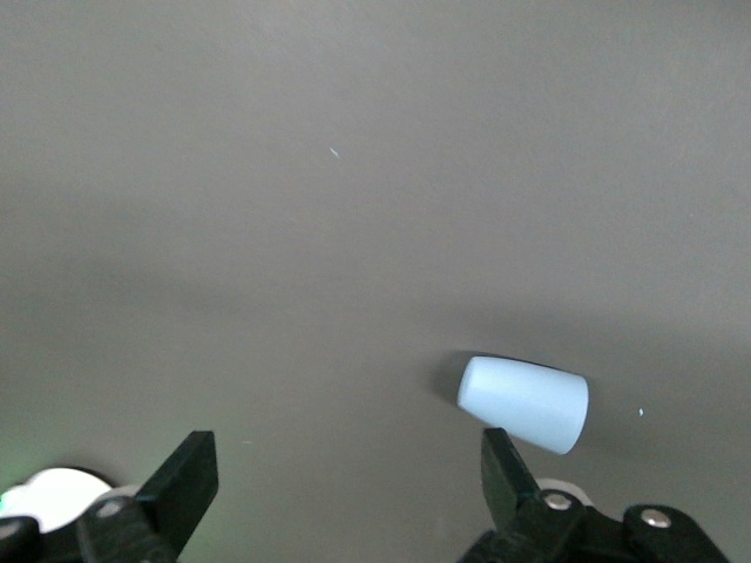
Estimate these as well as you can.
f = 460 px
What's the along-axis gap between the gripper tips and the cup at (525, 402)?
About 250 mm.

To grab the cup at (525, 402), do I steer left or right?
Right.

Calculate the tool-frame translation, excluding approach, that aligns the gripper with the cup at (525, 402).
Right by 145 mm; down by 67 mm.

